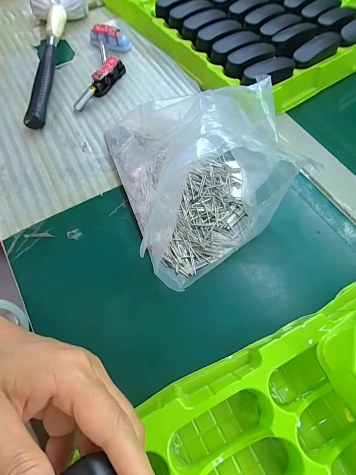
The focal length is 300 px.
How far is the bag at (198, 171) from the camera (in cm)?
27.6
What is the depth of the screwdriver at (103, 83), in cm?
36.4
